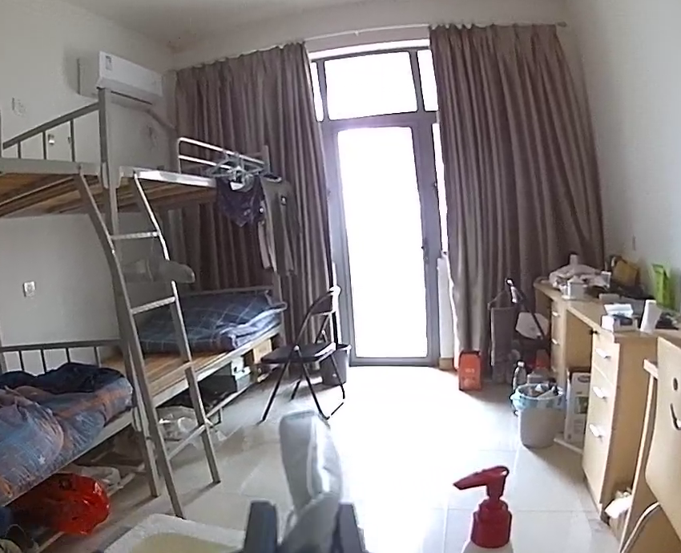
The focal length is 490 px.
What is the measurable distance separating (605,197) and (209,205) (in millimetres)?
3103

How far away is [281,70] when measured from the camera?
3805 mm

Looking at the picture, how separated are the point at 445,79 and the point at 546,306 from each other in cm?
184.3

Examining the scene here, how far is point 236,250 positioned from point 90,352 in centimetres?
164.8

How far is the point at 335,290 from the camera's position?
9.887 feet

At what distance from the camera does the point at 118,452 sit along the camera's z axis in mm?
2242

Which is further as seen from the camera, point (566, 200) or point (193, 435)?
point (566, 200)

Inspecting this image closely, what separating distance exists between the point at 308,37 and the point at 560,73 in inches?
78.12

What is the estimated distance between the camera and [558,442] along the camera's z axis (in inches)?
91.68

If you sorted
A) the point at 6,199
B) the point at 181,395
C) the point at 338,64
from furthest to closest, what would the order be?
the point at 338,64 → the point at 181,395 → the point at 6,199

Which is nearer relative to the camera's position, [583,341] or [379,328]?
[583,341]

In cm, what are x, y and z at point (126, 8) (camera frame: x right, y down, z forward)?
(-155.9, -220.7, 318.3)

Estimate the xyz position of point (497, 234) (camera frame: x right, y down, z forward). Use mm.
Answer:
(1166, -349, 3549)

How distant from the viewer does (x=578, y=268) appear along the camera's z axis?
2885 millimetres

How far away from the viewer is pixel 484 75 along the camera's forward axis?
3470 millimetres

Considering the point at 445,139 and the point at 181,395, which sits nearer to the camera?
the point at 181,395

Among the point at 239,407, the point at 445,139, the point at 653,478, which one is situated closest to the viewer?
the point at 653,478

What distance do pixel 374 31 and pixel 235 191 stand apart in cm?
190.3

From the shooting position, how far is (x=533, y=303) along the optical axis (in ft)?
10.958

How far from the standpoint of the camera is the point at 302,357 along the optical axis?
3.022 metres

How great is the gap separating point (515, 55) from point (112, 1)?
3011 millimetres

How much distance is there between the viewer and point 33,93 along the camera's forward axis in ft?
8.332

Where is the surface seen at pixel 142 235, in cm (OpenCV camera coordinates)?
(-83.3, -20.4, 198.5)
